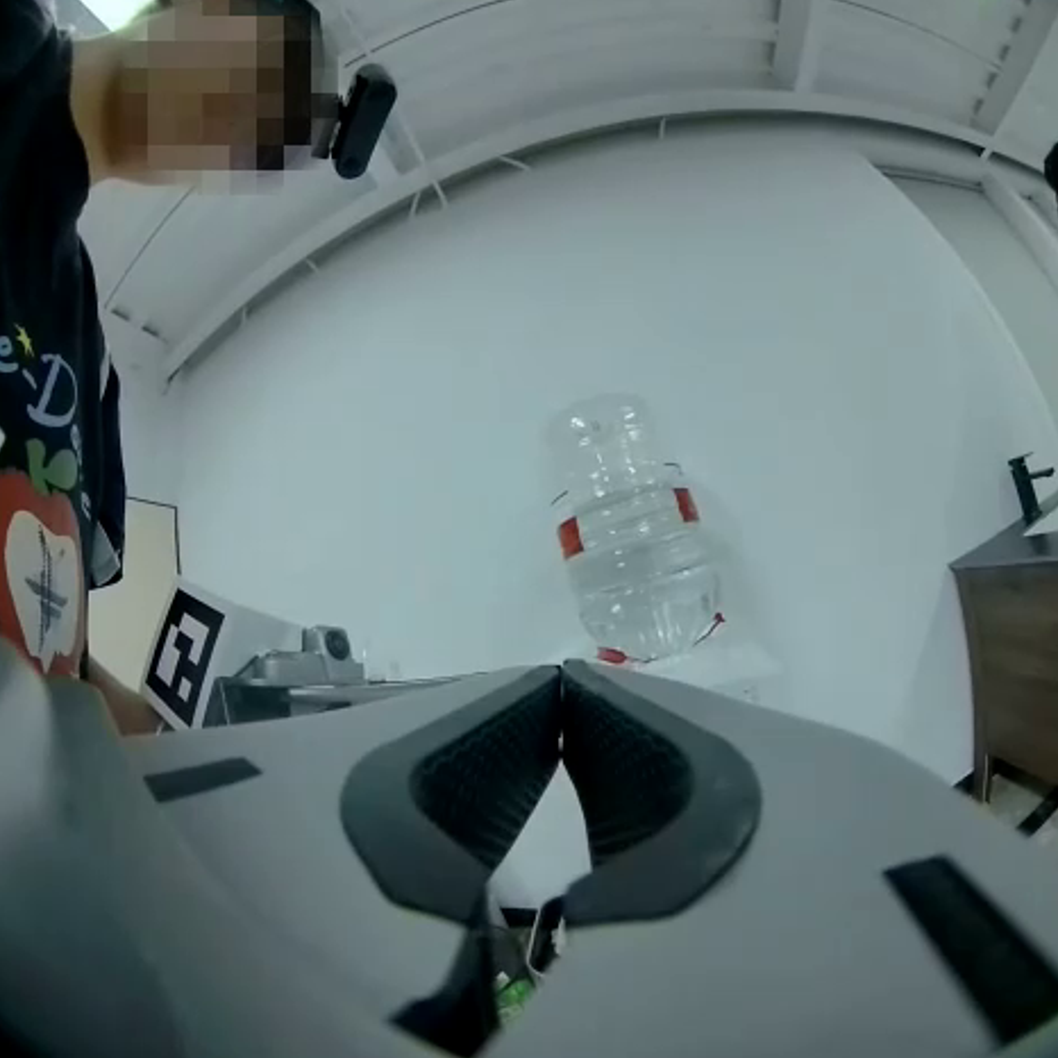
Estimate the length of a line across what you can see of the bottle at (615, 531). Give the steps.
True size: about 22.9 cm
Edge pixels: (562, 548), (696, 506)
Apparent size = sqrt((696 - 562)^2 + (548 - 506)^2) = 140 px
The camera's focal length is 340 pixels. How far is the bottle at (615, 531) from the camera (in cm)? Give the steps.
Distance from the camera = focal length * true size / apparent size = 340 * 22.9 / 140 = 55.6 cm
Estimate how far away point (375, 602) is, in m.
0.887
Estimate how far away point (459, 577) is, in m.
0.856
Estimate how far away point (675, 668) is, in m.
0.453
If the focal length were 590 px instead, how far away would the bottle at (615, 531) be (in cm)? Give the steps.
Distance from the camera = focal length * true size / apparent size = 590 * 22.9 / 140 = 96.5 cm
